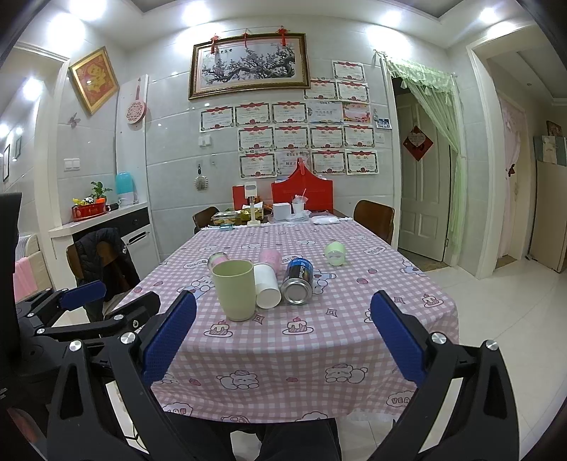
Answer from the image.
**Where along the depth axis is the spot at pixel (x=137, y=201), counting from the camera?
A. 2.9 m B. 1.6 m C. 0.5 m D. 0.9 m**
B.

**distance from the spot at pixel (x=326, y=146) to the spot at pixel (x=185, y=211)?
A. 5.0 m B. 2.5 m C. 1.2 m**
C.

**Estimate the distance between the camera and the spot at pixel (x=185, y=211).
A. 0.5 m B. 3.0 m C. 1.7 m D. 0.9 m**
C.

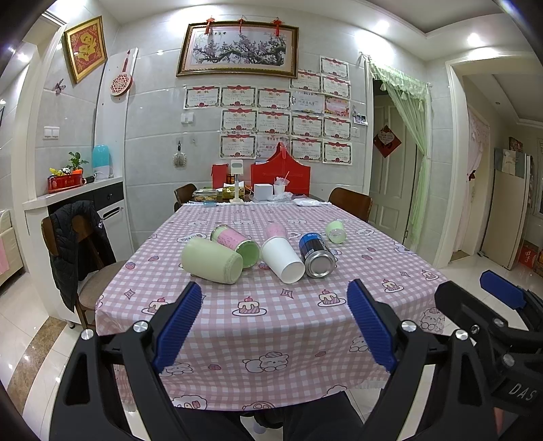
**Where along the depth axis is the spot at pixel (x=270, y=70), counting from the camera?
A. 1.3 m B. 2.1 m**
A.

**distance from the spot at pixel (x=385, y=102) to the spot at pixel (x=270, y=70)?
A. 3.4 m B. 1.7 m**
B.

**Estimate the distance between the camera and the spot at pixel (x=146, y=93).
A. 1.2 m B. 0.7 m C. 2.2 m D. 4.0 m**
A.

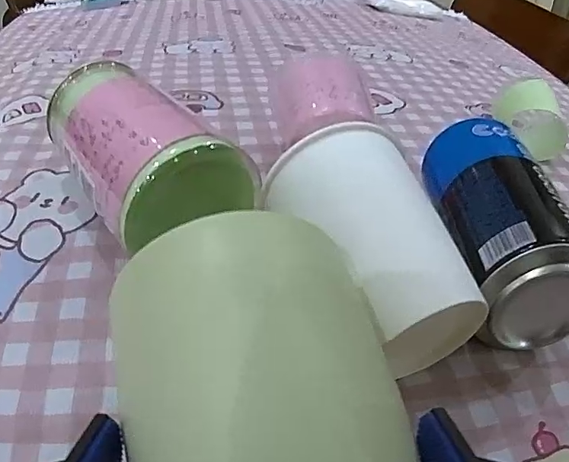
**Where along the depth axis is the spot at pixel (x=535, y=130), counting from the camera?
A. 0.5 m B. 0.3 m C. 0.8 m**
B.

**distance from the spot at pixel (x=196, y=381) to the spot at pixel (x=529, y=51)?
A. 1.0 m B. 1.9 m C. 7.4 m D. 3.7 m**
A.

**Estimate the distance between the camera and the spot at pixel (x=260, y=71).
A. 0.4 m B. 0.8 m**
A.

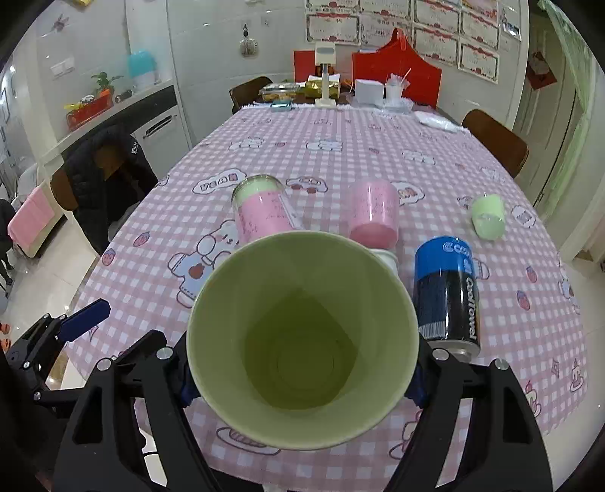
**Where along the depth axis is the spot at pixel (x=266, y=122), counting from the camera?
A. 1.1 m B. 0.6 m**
B.

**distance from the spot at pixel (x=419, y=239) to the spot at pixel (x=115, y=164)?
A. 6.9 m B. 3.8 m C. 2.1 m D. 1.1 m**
D.

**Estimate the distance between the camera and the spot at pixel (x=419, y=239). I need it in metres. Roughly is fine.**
0.3 m.

